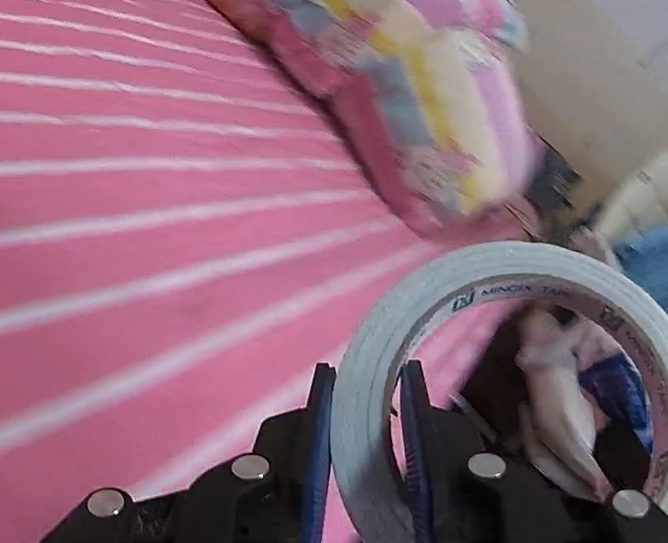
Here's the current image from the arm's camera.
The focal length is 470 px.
Quick one: the spot at (226, 42) nearer the lens than the spot at (633, 287)? (Y/N)
Answer:
N
Work out how far the spot at (70, 416) is from the camera's viewpoint. Use centimeters.
Answer:
24.0 centimetres
the depth at the spot at (554, 382)? Use centimeters.
Answer:
87.3 centimetres
